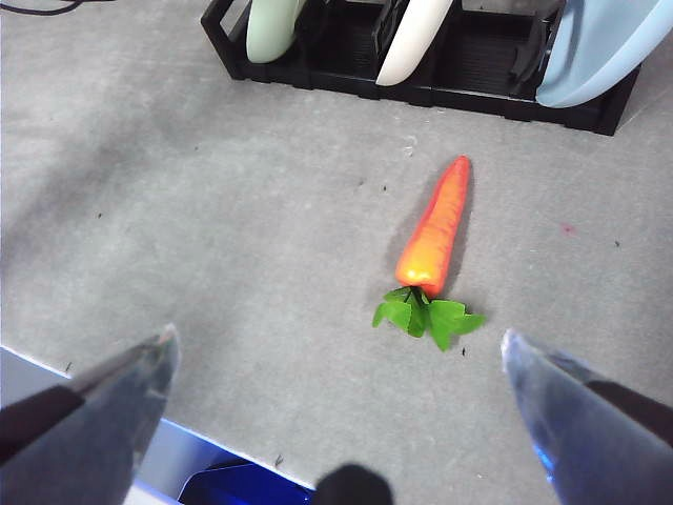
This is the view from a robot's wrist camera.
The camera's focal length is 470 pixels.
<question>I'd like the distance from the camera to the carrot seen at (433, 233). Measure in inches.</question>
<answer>14.7 inches</answer>
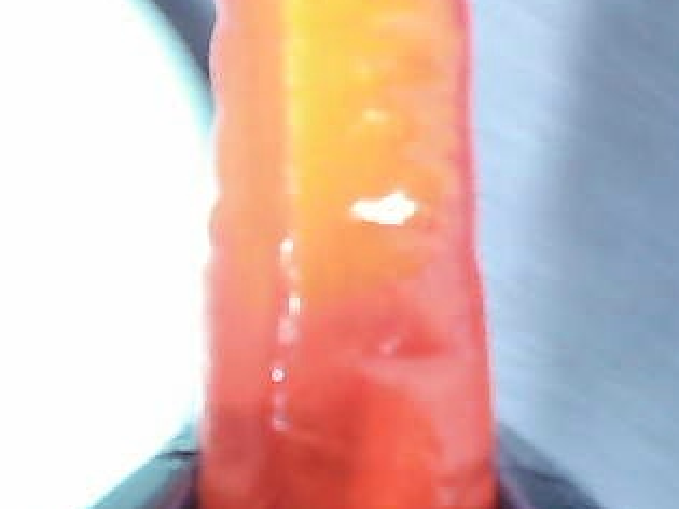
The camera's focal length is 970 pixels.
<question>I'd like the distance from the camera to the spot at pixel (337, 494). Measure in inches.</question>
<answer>3.8 inches</answer>
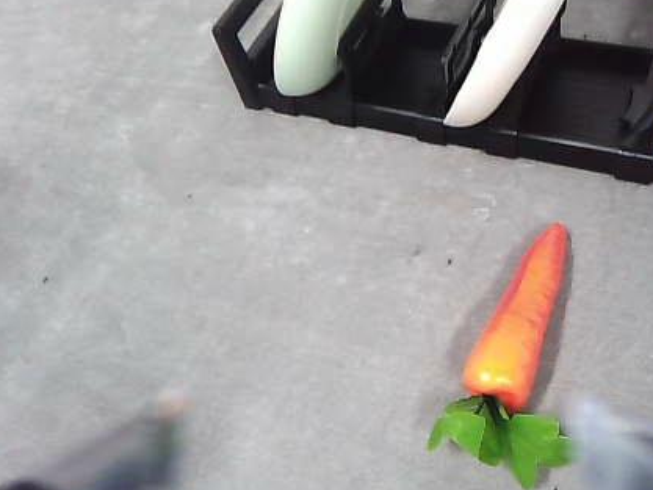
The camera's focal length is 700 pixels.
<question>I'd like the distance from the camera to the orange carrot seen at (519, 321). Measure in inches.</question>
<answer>15.6 inches</answer>
